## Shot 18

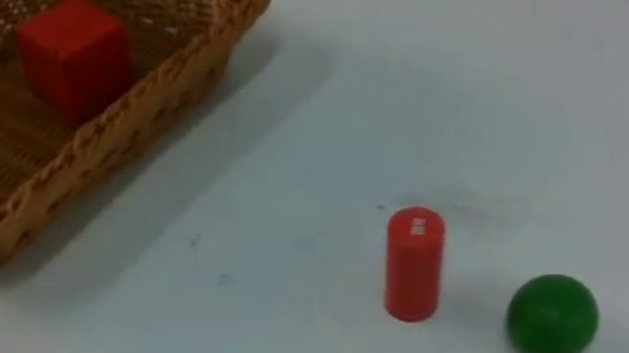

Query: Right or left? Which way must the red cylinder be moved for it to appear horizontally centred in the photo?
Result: Left.
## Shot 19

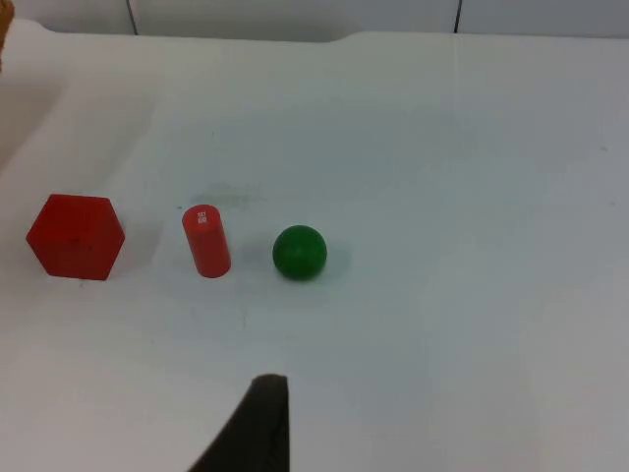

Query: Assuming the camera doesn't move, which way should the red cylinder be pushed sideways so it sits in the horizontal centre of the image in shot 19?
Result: Right.
